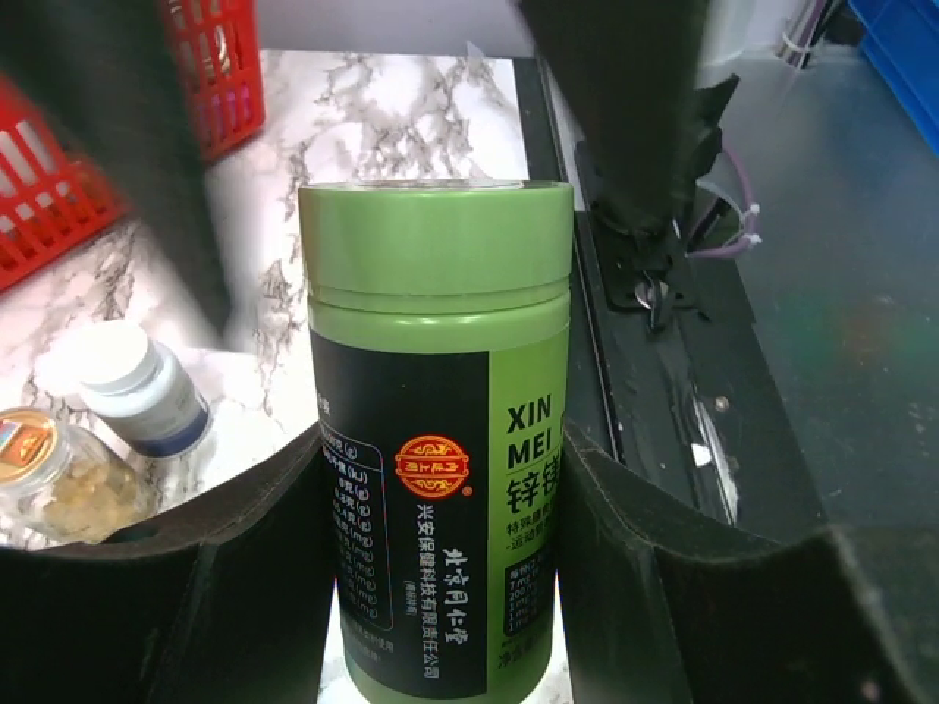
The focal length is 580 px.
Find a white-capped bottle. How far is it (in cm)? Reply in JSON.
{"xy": [135, 385], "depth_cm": 29.6}
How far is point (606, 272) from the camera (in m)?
0.45
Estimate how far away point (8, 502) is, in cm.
25.5
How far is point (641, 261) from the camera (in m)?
0.46
